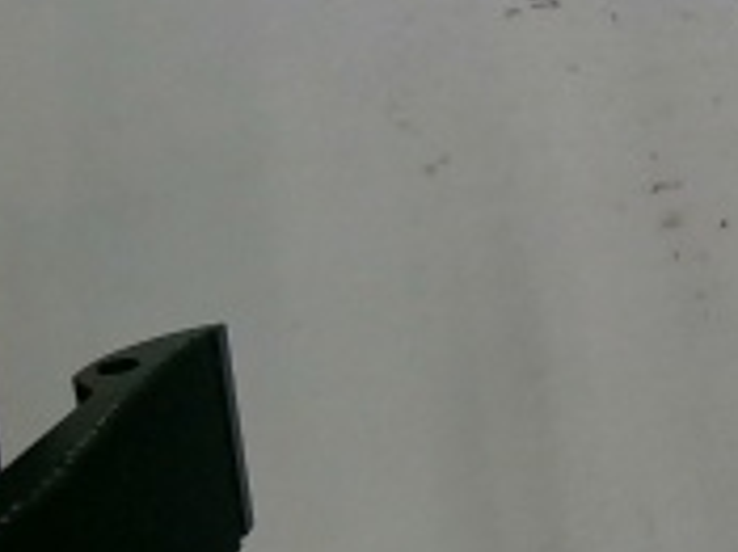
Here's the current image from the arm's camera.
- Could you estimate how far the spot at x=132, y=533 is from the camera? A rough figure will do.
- 84 millimeters
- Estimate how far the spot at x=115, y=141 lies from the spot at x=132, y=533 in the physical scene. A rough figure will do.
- 200 millimeters
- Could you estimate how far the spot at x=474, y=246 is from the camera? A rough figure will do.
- 255 millimeters
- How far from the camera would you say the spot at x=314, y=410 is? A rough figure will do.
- 251 millimeters
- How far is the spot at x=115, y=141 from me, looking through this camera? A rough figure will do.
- 270 millimeters
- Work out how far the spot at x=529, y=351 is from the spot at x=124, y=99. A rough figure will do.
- 131 millimeters
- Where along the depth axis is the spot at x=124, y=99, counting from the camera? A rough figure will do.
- 272 millimeters
